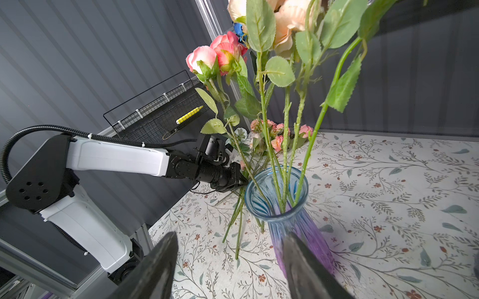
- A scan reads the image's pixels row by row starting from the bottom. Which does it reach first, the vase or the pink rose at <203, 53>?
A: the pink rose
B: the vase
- B
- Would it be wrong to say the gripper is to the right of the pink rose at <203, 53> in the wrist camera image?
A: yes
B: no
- B
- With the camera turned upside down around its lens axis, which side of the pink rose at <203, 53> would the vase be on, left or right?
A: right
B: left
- B
